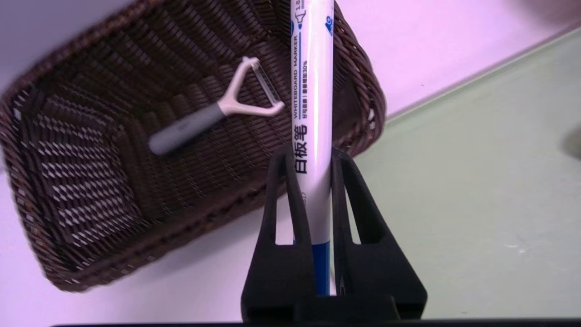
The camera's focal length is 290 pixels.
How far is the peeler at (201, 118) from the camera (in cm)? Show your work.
Actual size: about 14.3 cm
Edge pixels: (150, 148), (269, 80)
Size in the image = sqrt((269 - 150)^2 + (148 - 80)^2) = 137 px
Depth = focal length * actual size / size in the image = 290 * 14.3 / 137 = 30.3 cm
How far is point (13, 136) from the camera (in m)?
0.255
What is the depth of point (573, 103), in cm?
25.2
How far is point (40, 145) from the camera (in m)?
0.272
